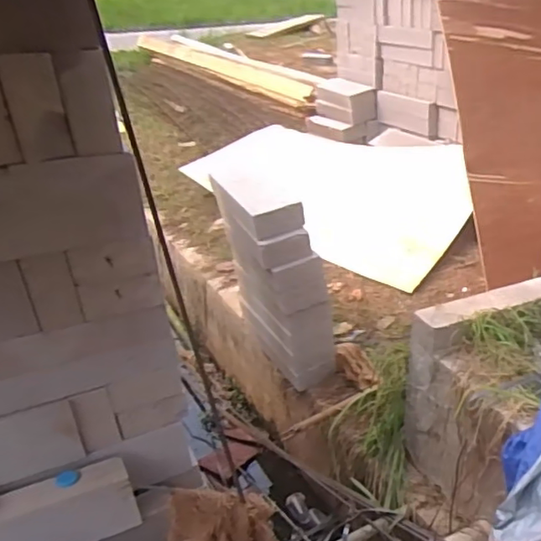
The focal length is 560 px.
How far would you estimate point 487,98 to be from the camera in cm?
216.6

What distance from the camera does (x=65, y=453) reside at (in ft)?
5.171

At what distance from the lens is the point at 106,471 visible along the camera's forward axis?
61.85 inches

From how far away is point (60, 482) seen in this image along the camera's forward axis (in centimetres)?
152.3

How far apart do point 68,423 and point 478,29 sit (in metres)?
1.853

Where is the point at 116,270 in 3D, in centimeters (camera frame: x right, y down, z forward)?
(-38.4, 2.1, 155.4)

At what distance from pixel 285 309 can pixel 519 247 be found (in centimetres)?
97.7

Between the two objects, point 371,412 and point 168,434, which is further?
point 371,412

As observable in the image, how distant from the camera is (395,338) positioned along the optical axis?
8.138 feet

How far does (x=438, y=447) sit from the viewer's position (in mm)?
1831

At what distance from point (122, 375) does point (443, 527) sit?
110.0cm

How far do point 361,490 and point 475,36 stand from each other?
1667 millimetres

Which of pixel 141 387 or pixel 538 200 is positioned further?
pixel 538 200

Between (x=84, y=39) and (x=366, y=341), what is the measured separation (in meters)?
1.528

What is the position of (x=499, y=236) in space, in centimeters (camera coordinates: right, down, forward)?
(90.2, -11.9, 215.8)

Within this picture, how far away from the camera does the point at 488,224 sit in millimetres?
2136

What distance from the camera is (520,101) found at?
2263 mm

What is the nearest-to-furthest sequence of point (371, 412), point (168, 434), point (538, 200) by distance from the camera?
1. point (168, 434)
2. point (371, 412)
3. point (538, 200)

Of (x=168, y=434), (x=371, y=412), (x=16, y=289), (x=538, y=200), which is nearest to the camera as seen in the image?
(x=16, y=289)

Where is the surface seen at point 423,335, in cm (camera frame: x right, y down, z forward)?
(50.1, 21.8, 177.3)

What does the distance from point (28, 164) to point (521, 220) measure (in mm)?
1733

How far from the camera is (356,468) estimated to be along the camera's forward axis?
2.032 metres
